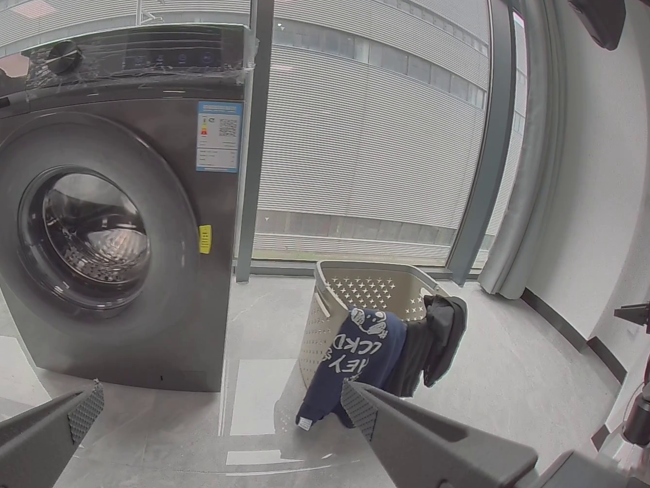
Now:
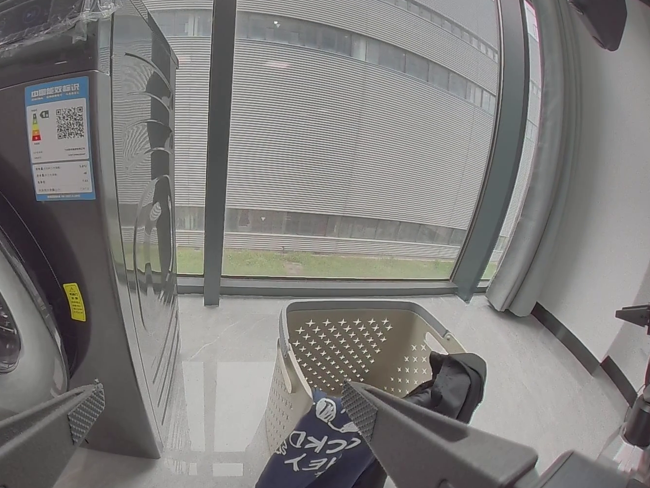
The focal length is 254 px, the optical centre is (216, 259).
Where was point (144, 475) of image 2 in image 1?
[208, 407]
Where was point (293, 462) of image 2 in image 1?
[335, 365]
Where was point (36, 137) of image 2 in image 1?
[204, 132]
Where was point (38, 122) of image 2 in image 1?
[206, 123]
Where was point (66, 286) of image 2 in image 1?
[201, 227]
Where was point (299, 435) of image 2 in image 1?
[340, 338]
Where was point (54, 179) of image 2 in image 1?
[212, 158]
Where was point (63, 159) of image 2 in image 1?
[220, 147]
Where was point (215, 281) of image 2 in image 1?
[246, 262]
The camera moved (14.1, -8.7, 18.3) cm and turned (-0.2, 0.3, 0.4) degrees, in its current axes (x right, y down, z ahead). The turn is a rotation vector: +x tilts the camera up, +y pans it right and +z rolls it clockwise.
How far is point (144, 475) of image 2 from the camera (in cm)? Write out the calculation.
In image 1: (208, 407)
Lens distortion: too large to triangulate
Depth ≈ 46.2 cm
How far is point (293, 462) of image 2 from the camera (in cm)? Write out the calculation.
In image 1: (335, 365)
Lens distortion: too large to triangulate
Depth ≈ 32.0 cm
